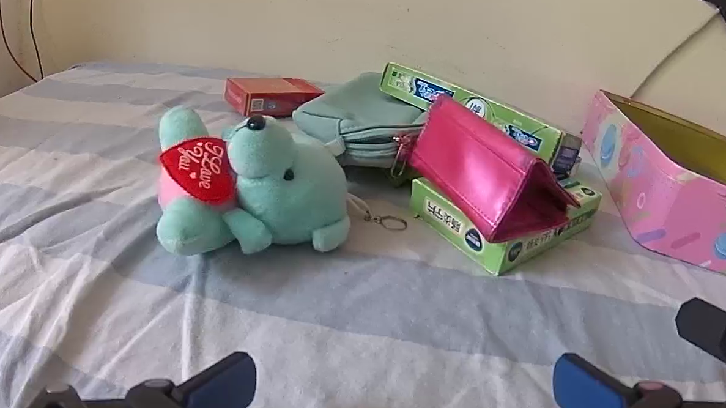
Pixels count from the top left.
**If the wrist camera were rolled a full turn about its viewing axis before the shot, which side of the teal plush toy would the magenta wallet appear on, left or right?
A. right B. left**
A

**Which way in the image should the magenta wallet be dragged so it ends up nearer the teal plush toy, left or right?
A. left B. right**
A

**If the camera had to face the red box at (249, 95) squarely, which way would it rotate, right or left?
A. left B. right**
A

